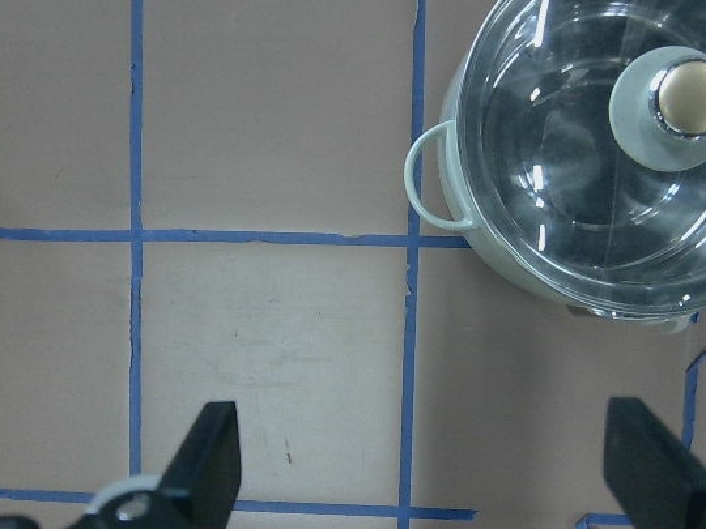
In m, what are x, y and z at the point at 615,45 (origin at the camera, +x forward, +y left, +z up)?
(0.437, -0.190, 0.159)

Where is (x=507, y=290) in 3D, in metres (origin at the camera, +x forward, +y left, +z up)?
(0.509, -0.130, -0.022)

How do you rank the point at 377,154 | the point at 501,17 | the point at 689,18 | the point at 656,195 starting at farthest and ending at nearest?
the point at 377,154
the point at 656,195
the point at 689,18
the point at 501,17

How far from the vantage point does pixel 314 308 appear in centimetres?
52.2

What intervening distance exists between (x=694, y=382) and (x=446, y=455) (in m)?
0.217

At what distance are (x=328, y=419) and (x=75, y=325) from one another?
0.234 meters

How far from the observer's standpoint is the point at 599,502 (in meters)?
0.511

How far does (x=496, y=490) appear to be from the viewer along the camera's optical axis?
0.517 meters

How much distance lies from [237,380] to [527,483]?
10.38 inches

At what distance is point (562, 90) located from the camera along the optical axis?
0.453 metres

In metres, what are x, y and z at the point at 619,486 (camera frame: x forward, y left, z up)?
(0.135, -0.060, -0.050)

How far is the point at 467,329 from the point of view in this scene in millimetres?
513

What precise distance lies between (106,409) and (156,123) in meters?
0.251

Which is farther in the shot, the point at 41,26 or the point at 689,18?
the point at 41,26

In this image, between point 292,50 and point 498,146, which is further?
point 292,50

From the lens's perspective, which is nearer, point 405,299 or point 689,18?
point 689,18

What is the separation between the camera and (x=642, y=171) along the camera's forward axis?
17.68 inches

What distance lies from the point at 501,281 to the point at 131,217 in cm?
31.9

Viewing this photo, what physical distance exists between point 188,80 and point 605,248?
36.5 centimetres

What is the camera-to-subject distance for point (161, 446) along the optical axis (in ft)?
1.767

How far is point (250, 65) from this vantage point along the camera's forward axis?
51.7 cm

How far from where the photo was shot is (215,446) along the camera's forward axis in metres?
0.124

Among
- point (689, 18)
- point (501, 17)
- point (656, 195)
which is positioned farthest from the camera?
point (656, 195)
